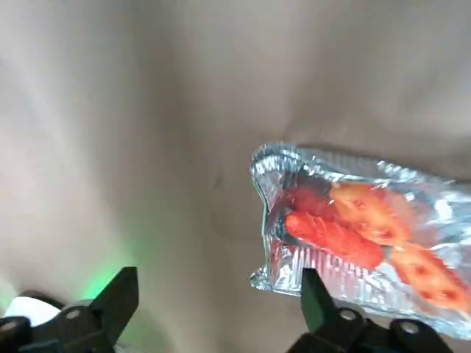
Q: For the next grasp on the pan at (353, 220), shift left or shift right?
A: right
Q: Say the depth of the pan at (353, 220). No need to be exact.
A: 24 centimeters
